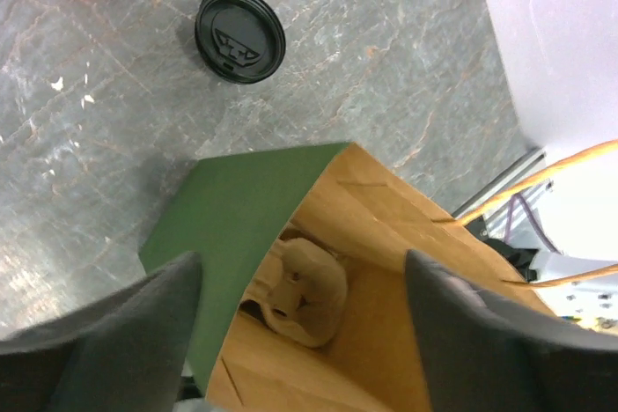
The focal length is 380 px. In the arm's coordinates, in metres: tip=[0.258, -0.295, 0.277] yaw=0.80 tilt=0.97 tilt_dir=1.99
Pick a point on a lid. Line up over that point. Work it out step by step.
Lid: pixel (239, 33)
Where the gripper would land: (176, 228)
Error right in the picture ≈ 0.057 m
Error up in the picture ≈ 0.198 m
Picture right, in the arm's axes = (cos(yaw), sin(yaw)) = (cos(0.80), sin(0.80)) = (0.697, 0.717)
Picture up, in the arm's axes = (-sin(yaw), cos(yaw)) = (-0.717, 0.697)
Move = error right * picture right + error up * picture up = 0.057 * (0.697, 0.717) + 0.198 * (-0.717, 0.697) = (-0.102, 0.179) m
Goal = tip + move = (0.258, -0.295) + (-0.102, 0.179) = (0.156, -0.116) m
Length of the move = sqrt((-0.102)^2 + 0.179^2) = 0.206 m
Lined up before the move (within 0.02 m)? 0.206 >= 0.02, so no
